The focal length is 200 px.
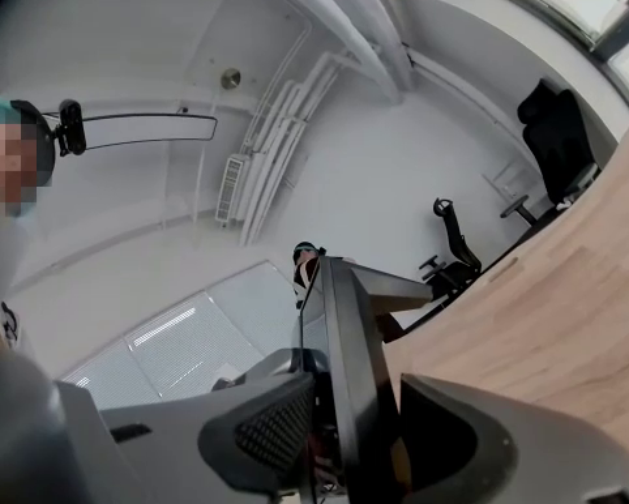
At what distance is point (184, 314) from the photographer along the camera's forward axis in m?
2.094

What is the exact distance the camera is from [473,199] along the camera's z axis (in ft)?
5.131

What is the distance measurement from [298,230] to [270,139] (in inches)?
50.12

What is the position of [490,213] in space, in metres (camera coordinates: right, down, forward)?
(1.683, -0.442, 1.485)

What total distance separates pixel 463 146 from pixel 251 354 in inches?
122.85

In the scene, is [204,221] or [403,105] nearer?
[403,105]

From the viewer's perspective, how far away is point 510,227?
4.509 ft

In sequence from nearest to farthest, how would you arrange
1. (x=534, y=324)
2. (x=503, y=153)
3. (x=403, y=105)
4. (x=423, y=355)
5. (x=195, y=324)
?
(x=534, y=324) → (x=423, y=355) → (x=503, y=153) → (x=403, y=105) → (x=195, y=324)

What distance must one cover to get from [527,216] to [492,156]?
0.932 meters

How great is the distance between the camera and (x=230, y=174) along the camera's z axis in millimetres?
2247

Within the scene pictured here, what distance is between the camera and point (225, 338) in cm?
207.6

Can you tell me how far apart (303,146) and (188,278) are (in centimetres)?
225.0

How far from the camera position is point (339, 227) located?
2.537 meters

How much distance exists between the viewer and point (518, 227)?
52.06 inches

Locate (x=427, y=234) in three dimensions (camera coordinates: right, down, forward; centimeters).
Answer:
(119.8, -21.7, 191.6)

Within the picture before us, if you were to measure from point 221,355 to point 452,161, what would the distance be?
3132 mm

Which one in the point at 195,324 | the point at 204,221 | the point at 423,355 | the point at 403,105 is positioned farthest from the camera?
the point at 204,221

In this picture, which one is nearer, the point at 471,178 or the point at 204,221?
the point at 471,178

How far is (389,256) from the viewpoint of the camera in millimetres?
2219

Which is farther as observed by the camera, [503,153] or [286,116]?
[286,116]

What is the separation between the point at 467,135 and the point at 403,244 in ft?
4.374

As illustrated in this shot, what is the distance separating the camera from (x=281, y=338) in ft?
7.618

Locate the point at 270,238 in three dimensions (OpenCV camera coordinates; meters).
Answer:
(-0.728, -0.232, 3.352)
